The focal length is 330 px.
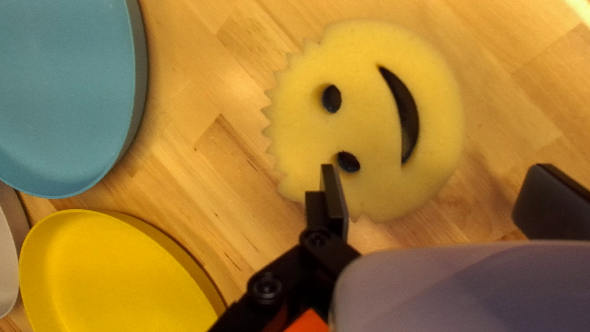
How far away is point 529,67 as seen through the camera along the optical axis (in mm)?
161

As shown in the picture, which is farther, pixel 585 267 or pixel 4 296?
pixel 4 296

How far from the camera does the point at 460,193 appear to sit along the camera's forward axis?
0.188 meters

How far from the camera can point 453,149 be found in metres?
0.149

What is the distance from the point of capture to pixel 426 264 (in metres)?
0.073

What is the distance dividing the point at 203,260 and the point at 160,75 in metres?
0.148

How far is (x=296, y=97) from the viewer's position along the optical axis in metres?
0.168

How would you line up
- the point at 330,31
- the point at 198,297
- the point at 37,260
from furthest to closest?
the point at 37,260 → the point at 198,297 → the point at 330,31

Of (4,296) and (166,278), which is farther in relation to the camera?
(4,296)

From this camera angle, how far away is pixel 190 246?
0.272 meters

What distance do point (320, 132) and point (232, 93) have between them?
0.081 metres

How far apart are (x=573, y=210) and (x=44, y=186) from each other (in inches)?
14.34

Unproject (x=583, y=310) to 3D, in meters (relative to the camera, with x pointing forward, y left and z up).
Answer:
(0.063, -0.055, -0.026)

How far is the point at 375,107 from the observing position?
0.155 m

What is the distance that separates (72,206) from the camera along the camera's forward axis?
0.312 metres

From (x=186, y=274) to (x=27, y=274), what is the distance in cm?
18.6

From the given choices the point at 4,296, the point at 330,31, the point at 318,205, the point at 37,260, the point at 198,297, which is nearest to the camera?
the point at 318,205

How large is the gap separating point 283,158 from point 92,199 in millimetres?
213

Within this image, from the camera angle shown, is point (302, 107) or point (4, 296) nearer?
point (302, 107)

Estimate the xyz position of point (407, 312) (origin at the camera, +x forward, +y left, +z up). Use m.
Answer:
(0.065, -0.022, -0.027)

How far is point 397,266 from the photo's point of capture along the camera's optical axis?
7.3cm

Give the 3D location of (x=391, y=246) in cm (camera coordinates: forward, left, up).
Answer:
(21.2, -6.3, -4.7)

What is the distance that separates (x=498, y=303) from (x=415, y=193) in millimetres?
100
